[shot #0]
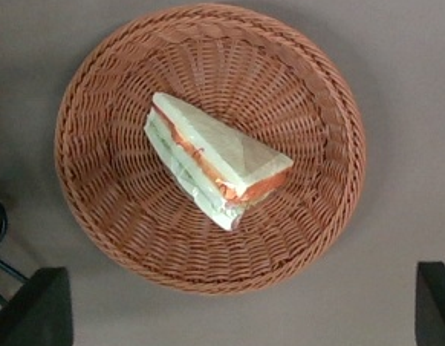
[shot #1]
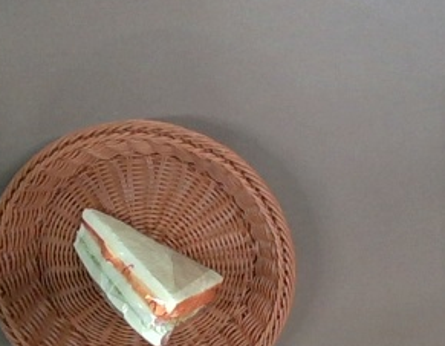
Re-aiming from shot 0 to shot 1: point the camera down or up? Up
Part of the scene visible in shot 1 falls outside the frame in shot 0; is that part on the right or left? Right
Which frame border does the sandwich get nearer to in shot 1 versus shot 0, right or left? Left
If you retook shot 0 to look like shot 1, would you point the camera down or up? Up
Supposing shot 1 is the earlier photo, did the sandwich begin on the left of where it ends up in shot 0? Yes
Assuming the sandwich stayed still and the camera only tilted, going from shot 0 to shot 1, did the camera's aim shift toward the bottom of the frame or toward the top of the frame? Toward the top of the frame
